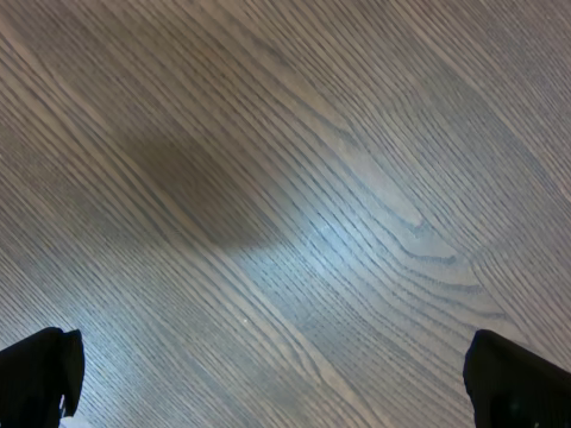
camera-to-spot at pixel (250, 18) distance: 260 mm
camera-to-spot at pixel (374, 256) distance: 287 mm
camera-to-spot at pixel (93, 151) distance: 255 mm
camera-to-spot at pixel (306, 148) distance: 273 mm
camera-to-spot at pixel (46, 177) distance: 253 mm
